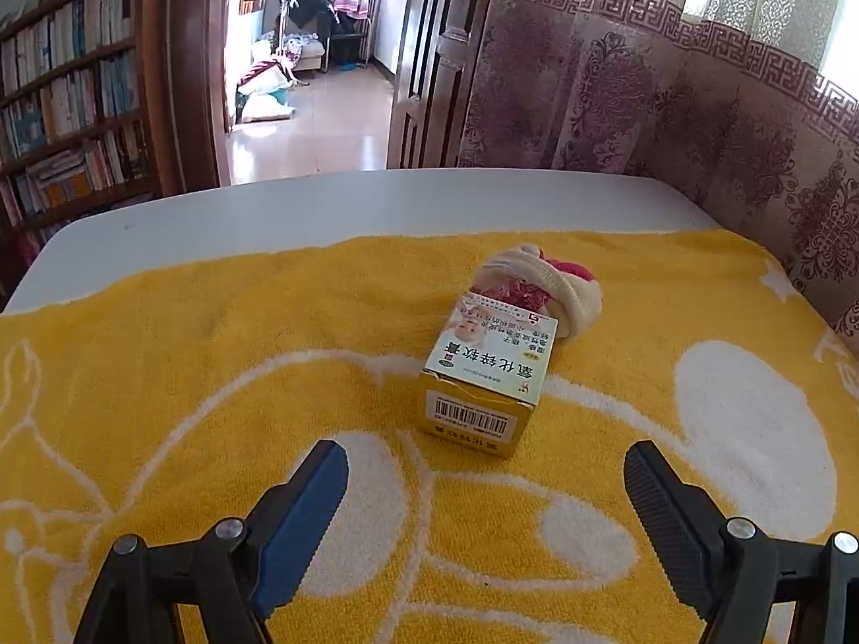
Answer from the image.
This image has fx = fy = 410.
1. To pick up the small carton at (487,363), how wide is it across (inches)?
1.7 in
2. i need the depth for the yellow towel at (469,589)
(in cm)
12.9 cm
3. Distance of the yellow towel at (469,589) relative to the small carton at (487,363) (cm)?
8.7 cm
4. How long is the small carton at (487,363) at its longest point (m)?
0.062 m
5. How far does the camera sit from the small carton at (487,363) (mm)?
151 mm
